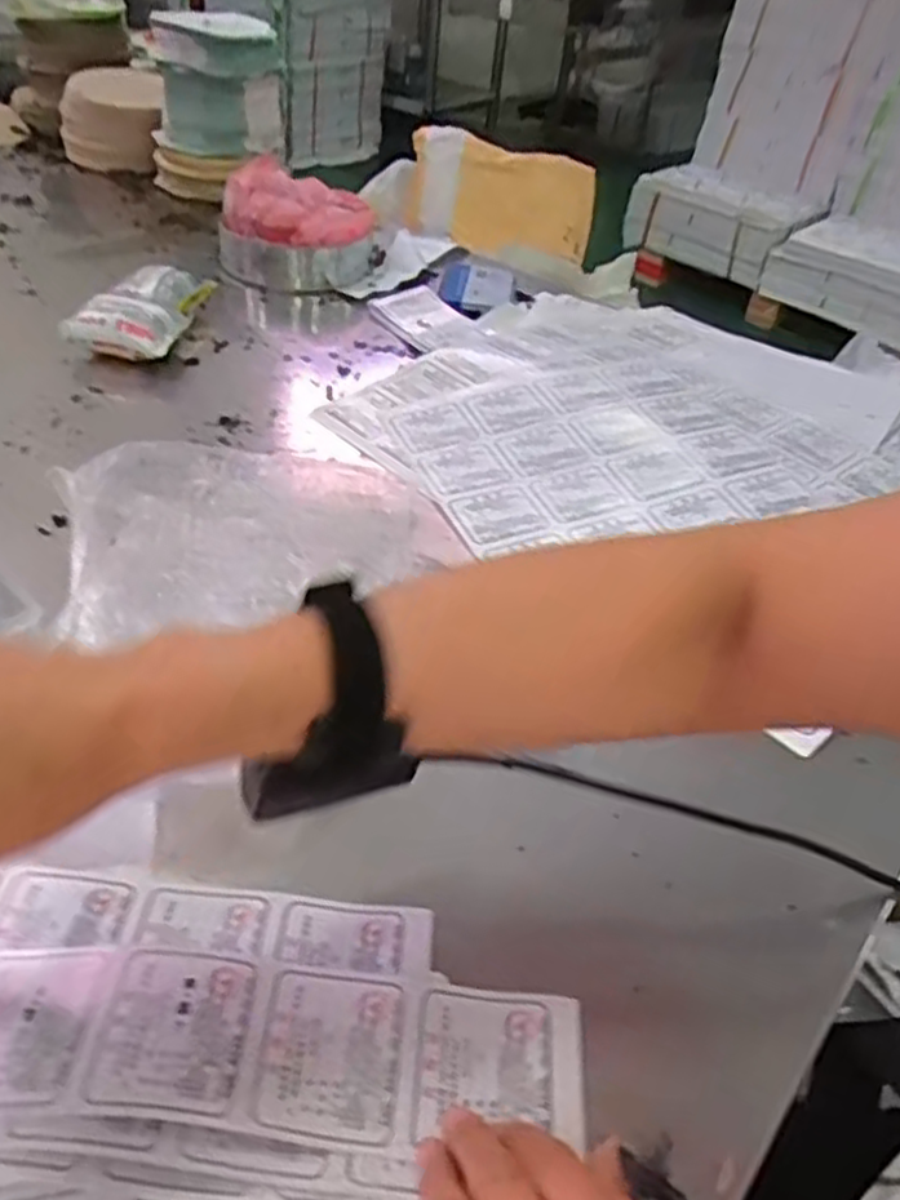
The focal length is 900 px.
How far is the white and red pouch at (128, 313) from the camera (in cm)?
84.9
